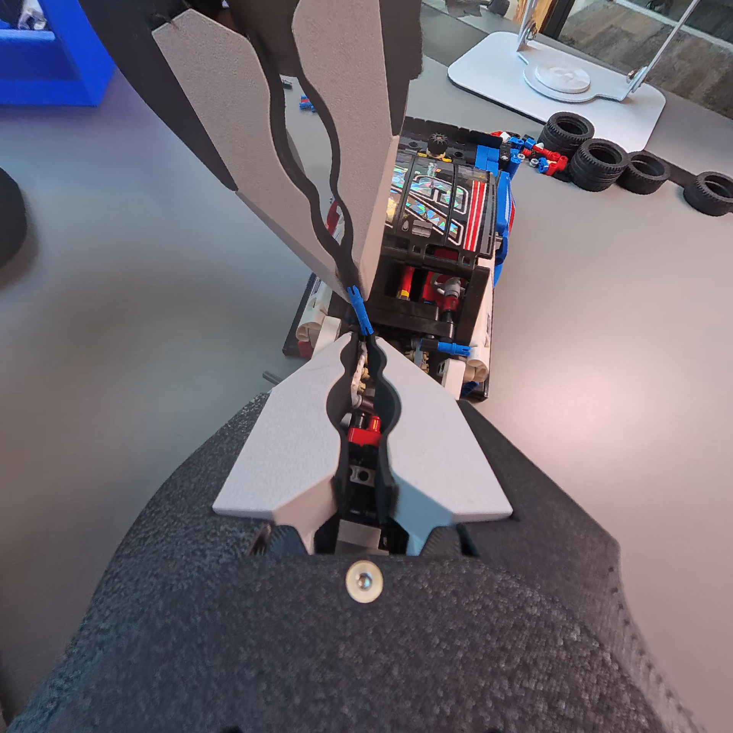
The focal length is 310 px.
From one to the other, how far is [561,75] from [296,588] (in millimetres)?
523

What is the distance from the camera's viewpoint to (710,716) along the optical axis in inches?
5.35

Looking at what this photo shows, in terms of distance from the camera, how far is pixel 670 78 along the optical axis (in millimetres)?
1924

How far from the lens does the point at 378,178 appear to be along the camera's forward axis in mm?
108

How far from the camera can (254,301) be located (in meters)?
0.208

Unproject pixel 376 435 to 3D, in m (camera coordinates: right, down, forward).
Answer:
(0.005, 0.033, 0.148)

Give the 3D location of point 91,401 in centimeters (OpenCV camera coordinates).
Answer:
(-15.4, 2.0, 17.2)

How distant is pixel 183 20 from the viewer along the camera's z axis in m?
0.083

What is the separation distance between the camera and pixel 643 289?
0.782 feet

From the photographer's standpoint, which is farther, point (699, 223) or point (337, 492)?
point (699, 223)

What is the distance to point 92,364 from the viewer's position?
18.1 centimetres

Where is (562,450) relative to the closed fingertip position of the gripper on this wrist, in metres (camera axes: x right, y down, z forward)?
(0.115, 0.064, 0.028)

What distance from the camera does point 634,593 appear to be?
0.503 ft

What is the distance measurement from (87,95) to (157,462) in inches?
13.13

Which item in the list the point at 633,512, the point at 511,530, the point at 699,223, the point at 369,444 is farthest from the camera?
the point at 699,223

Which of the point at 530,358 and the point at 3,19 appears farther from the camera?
the point at 3,19

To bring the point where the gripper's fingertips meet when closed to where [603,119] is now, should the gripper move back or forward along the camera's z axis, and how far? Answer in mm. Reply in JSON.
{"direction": "forward", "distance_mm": 178}

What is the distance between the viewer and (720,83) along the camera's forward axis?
1941mm

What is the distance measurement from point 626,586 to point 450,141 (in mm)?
288

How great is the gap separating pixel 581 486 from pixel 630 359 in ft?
0.331

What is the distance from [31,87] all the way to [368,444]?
40.6cm

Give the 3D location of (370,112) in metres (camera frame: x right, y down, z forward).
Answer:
(0.001, -0.080, 0.097)

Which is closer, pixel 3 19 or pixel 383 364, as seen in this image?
pixel 383 364

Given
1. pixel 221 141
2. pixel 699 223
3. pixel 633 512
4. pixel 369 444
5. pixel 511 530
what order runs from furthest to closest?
pixel 699 223
pixel 633 512
pixel 369 444
pixel 221 141
pixel 511 530

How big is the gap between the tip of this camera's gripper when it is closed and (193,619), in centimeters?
12.2

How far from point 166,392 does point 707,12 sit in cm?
453.4

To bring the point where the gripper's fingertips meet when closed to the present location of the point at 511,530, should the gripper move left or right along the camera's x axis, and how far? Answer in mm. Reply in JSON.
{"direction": "right", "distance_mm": 29}
